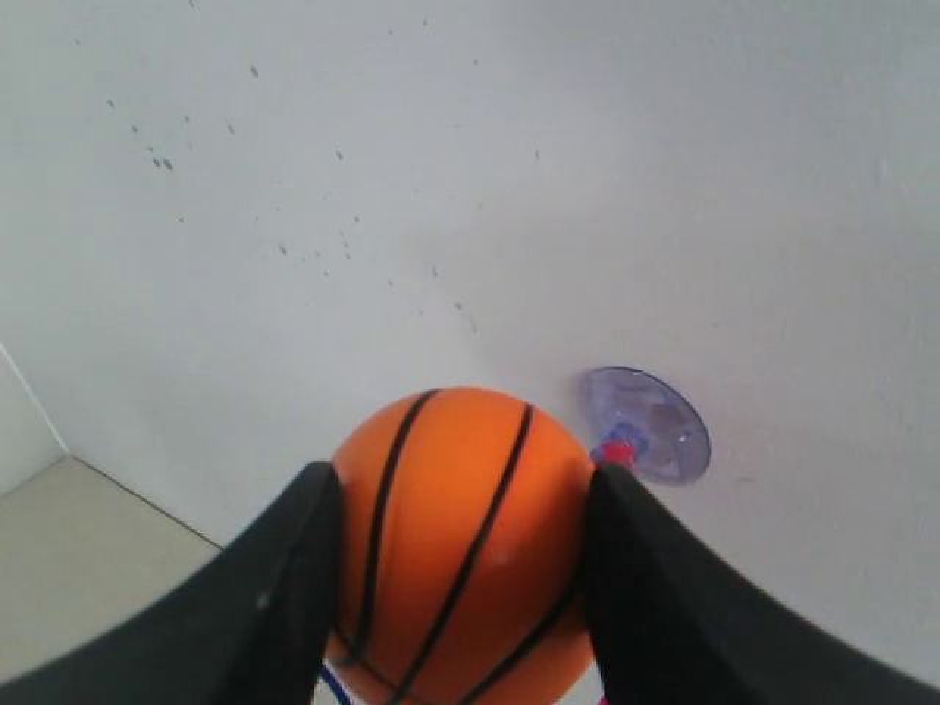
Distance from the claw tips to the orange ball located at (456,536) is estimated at 0.5 in.
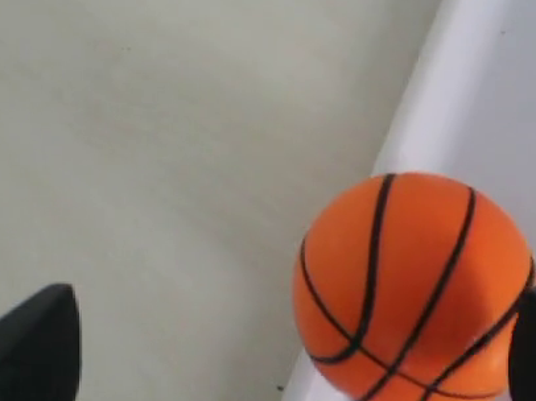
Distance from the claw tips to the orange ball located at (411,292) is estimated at 1.0 in.
